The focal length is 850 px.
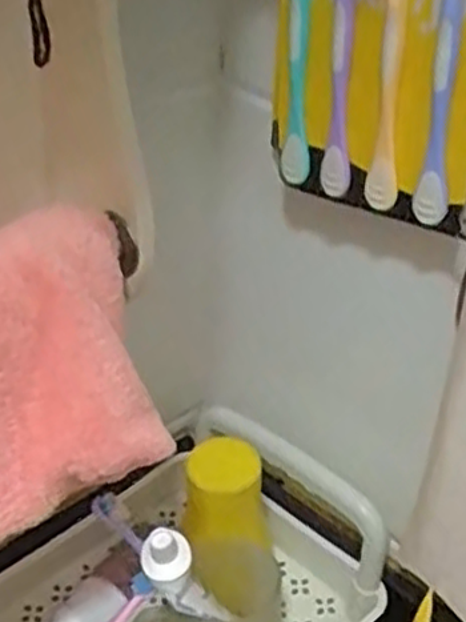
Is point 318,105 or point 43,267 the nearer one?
point 43,267

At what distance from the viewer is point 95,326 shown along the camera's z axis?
436mm

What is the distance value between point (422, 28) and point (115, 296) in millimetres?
218

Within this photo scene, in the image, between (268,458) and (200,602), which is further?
(268,458)

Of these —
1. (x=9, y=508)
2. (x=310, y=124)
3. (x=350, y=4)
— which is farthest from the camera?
(x=310, y=124)

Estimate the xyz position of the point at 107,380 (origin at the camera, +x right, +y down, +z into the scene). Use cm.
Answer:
(-6.4, 3.6, 43.8)

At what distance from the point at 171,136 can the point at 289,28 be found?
14.4cm

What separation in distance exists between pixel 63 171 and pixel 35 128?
0.203 ft

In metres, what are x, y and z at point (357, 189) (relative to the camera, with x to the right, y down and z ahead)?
(0.077, -0.074, 0.517)

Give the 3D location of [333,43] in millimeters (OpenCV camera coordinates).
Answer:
(58, -154, 490)

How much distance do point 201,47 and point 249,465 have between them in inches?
11.49

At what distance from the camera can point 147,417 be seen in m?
0.445

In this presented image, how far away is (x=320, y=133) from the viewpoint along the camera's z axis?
1.725 ft

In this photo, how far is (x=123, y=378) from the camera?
442mm

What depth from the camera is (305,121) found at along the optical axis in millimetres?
529

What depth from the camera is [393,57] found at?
0.468 m

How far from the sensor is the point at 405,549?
589mm

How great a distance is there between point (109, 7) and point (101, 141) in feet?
0.382

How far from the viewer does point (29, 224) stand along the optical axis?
1.462 feet

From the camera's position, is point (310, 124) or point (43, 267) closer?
point (43, 267)

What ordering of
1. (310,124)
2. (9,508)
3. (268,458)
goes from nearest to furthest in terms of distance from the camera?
(9,508)
(310,124)
(268,458)

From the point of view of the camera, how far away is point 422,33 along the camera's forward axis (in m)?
0.451

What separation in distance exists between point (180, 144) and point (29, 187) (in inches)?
4.89
